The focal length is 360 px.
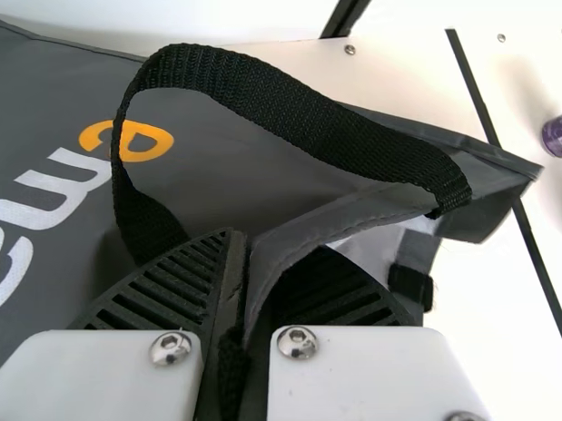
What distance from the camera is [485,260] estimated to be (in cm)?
42.5

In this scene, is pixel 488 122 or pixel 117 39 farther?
pixel 488 122

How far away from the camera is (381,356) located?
0.224 feet

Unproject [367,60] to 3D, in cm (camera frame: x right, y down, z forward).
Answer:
(10.8, -18.9, 44.2)

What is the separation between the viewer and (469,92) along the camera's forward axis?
0.475m

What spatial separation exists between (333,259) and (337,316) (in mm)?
21

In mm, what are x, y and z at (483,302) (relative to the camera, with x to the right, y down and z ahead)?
(236, 107, 412)

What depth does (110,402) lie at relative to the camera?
0.060 m

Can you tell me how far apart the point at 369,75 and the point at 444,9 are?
129 millimetres

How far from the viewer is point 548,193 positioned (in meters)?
0.472

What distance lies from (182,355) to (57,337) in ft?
0.086

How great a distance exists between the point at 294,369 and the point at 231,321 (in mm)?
25

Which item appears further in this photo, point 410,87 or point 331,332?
point 410,87

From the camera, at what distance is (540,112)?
49.9 centimetres

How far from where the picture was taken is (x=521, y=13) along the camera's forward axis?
1.643 feet

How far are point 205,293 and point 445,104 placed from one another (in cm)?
46.3

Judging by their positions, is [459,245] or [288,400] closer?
[288,400]

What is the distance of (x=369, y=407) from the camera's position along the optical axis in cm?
6.0

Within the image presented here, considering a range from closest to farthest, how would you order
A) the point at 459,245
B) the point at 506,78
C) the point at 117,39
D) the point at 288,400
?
the point at 288,400, the point at 117,39, the point at 459,245, the point at 506,78

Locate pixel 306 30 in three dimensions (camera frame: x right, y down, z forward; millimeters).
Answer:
(30, -210, 408)

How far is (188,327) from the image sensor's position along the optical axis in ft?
0.268

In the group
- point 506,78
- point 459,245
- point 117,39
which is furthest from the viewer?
point 506,78
